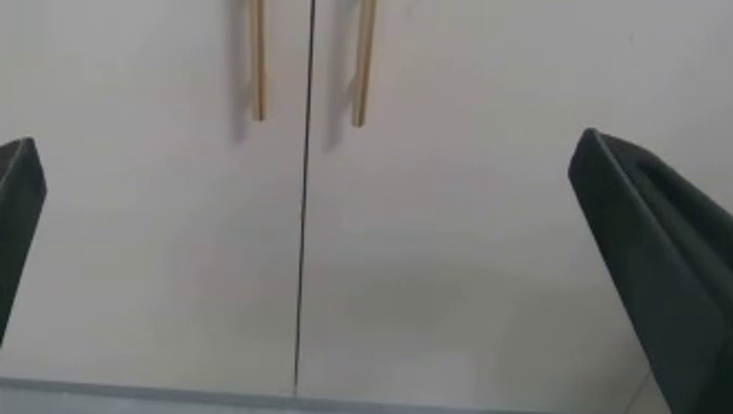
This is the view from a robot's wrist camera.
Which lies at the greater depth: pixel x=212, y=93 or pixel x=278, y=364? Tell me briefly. Probably pixel x=278, y=364.
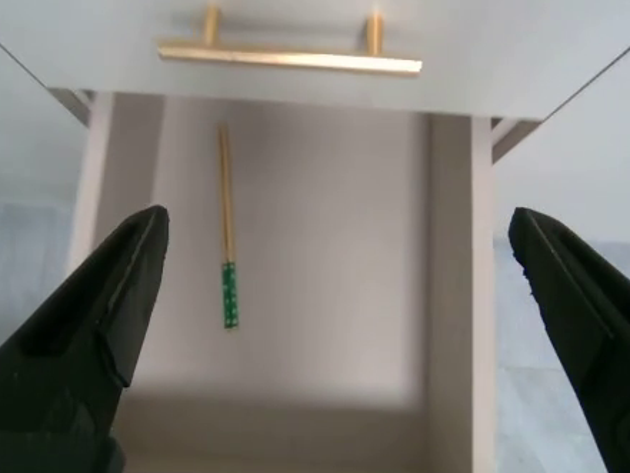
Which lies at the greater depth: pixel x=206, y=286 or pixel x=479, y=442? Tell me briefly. Probably pixel x=206, y=286.
